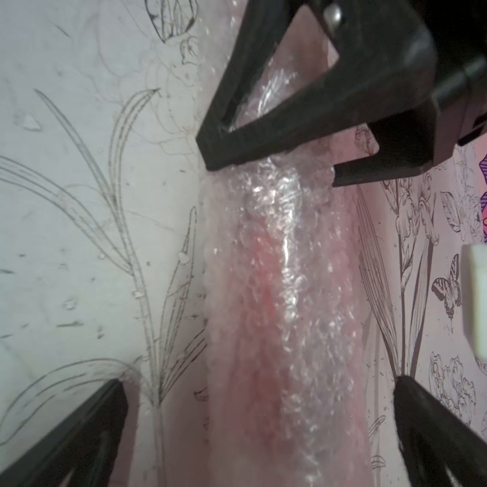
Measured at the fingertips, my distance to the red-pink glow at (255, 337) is 2 cm.
